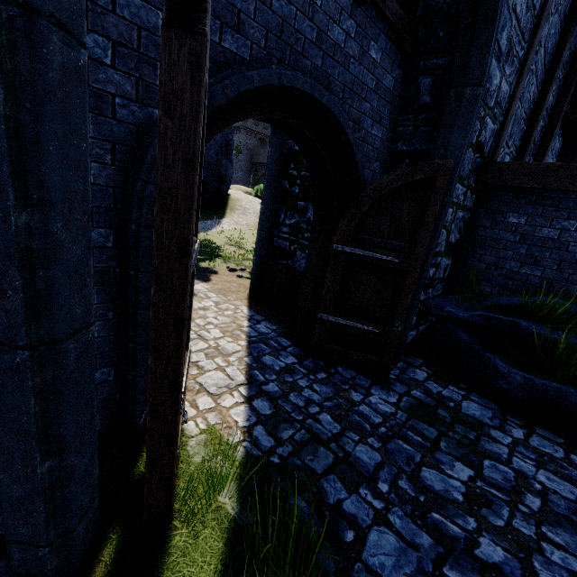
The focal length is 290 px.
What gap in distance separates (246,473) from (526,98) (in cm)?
907

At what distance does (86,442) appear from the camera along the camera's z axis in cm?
179

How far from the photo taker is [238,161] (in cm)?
5875

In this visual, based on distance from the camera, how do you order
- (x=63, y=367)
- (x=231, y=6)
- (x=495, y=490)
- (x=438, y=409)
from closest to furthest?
(x=63, y=367) < (x=231, y=6) < (x=495, y=490) < (x=438, y=409)

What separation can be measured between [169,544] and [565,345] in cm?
563

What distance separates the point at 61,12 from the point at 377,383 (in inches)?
202

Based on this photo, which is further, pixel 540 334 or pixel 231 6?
pixel 540 334

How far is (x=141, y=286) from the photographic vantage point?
256 centimetres

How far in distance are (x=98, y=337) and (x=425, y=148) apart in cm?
529

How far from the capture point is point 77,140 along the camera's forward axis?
1.32 metres

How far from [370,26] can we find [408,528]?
5790 mm

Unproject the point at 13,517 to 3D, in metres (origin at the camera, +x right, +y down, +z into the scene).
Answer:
(-1.58, 1.32, 1.66)

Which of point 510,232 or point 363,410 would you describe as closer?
point 363,410

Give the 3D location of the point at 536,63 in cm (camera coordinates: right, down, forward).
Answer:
(525, -476, 610)

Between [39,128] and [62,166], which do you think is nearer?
[39,128]

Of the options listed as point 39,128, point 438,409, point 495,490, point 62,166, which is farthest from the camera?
point 438,409

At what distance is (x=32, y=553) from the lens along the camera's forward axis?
175 cm

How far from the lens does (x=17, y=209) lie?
1183 mm

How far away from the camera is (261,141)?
2452 inches

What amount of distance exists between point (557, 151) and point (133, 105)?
1629cm

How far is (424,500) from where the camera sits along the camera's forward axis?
2.93 metres

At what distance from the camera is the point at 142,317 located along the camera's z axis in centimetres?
266

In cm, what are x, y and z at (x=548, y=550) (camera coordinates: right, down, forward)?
(222, 223, 246)
